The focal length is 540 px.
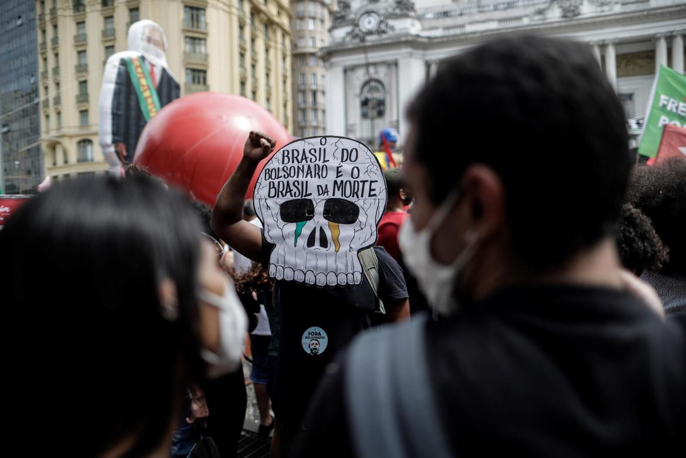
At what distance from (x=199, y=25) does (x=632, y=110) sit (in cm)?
2972

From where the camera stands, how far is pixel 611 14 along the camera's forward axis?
3859 centimetres

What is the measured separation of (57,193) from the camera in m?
0.92

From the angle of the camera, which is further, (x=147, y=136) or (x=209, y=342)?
(x=147, y=136)

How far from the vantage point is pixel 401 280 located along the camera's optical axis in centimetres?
278

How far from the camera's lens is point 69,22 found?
32.6 meters

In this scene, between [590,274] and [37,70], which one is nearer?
[590,274]

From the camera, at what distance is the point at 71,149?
32.8 metres

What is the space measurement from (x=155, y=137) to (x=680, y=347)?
5.94 m

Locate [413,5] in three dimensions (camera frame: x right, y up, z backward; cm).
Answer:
(581, 1833, -4422)

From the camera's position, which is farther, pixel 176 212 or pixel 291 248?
pixel 291 248

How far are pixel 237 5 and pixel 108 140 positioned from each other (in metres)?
30.8

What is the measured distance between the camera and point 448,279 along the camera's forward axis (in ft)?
3.10

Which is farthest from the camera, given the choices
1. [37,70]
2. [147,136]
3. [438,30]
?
[438,30]

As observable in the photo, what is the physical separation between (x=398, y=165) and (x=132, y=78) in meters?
4.87

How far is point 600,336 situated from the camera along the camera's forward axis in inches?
30.8

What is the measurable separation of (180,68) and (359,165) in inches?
1292

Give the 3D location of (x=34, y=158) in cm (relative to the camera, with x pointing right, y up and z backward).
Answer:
(-1347, 309, -2352)

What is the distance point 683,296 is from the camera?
237 cm

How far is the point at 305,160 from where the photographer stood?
8.84 ft

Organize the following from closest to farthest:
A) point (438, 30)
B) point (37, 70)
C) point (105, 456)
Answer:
1. point (105, 456)
2. point (37, 70)
3. point (438, 30)

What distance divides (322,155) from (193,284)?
1819 mm

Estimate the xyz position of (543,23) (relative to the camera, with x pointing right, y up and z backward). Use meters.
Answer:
(15.11, 15.46, -40.59)
